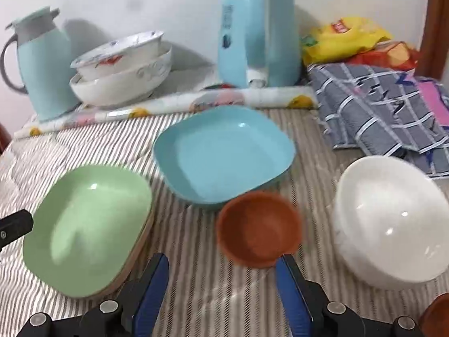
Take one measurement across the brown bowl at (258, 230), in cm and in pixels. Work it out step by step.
Real size ≈ 7.1 cm
Opposite edges: (215, 229), (301, 229)
Size in the image = 301 - 215 = 86 px
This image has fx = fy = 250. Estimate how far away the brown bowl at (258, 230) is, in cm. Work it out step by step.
Depth = focal length · real size / size in the image = 250 · 7.1 / 86 = 20.6 cm
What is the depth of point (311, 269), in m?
0.201
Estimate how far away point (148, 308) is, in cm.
8.1
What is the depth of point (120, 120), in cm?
37.1
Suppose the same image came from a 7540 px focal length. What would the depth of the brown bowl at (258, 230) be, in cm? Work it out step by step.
Depth = focal length · real size / size in the image = 7540 · 7.1 / 86 = 622.5 cm
